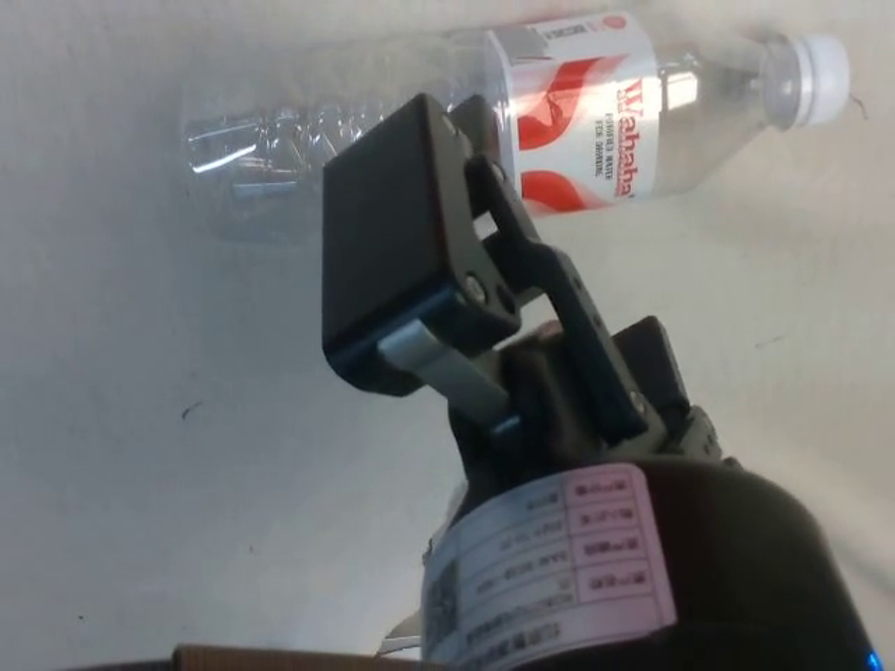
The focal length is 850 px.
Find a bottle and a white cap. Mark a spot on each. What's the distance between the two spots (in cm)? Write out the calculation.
Bottle: at (620, 105), depth ≈ 27.4 cm
White cap: at (821, 55), depth ≈ 29.2 cm
Gap across the image ≈ 7.5 cm
Depth gap = 29.2 - 27.4 = 1.8 cm
Straight-line distance = √(gap across the image² + depth gap²) = √(7.5² + 1.8²) = 7.7 cm
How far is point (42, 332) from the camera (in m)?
0.388
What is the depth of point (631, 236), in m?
0.386
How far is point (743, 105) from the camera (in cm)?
29.7
